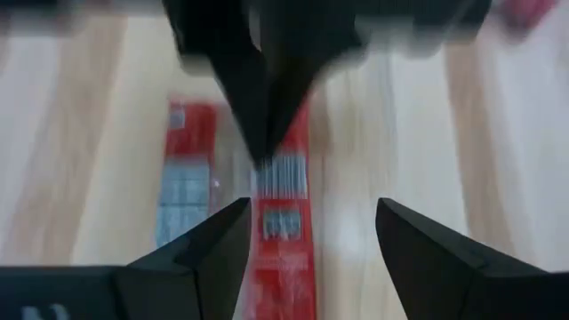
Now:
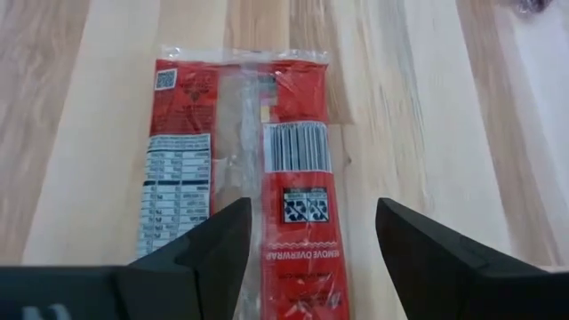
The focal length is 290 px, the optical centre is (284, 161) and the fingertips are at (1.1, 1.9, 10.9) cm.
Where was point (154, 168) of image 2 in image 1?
[166, 193]
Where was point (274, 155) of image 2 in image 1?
[258, 181]
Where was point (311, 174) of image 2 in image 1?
[288, 198]
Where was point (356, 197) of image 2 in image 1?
[332, 213]
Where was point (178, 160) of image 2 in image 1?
[184, 186]
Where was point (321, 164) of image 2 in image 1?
[297, 190]
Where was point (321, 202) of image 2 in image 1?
[295, 223]
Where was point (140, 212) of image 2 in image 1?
[155, 227]
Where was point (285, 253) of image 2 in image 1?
[264, 265]
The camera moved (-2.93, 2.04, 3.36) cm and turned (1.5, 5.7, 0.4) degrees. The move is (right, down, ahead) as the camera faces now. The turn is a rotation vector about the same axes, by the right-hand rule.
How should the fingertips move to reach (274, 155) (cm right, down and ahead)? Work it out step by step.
In image 1: (258, 181)
Lens distortion: small
Without the rotation = (258, 181) rotated by (-1.5, -5.7, -0.4) degrees = (229, 189)
Disparity in x = 229 - 274 = -45 px
Pixels from centre = 229 - 284 = -55 px
Depth = (focal length * move right - pixels from centre * move ahead) / disparity = (290 * (-2.93) - (-55) * 3.36) / (-45) = (-849.7 - (-184.8)) / (-45) = -664.9 / (-45) = 14.8 cm
Right of the camera = (x - centre x) * depth / focal length = (274 - 284) * 14.8 / 290 = -0.5 cm
Down from the camera = (y - centre y) * depth / focal length = (155 - 161) * 14.8 / 290 = -0.3 cm
From the fingertips = (right, down, depth) - fingertips = (-0.5, -0.3, 14.8) - (1.1, 1.9, 10.9) = (-1.6, -2.2, 3.9) cm
Between the fingers? no
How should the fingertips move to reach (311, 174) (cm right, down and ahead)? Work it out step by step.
In image 1: (288, 198)
Lens distortion: small
Without the rotation = (288, 198) rotated by (-1.5, -5.7, -0.4) degrees = (259, 206)
Disparity in x = 259 - 311 = -52 px
Pixels from centre = 259 - 284 = -25 px
Depth = (focal length * move right - pixels from centre * move ahead) / disparity = (290 * (-2.93) - (-25) * 3.36) / (-52) = (-849.7 - (-84)) / (-52) = -765.7 / (-52) = 14.7 cm
Right of the camera = (x - centre x) * depth / focal length = (311 - 284) * 14.7 / 290 = 1.4 cm
Down from the camera = (y - centre y) * depth / focal length = (174 - 161) * 14.7 / 290 = 0.7 cm
From the fingertips = (right, down, depth) - fingertips = (1.4, 0.7, 14.7) - (1.1, 1.9, 10.9) = (0.3, -1.2, 3.8) cm
Between the fingers? no
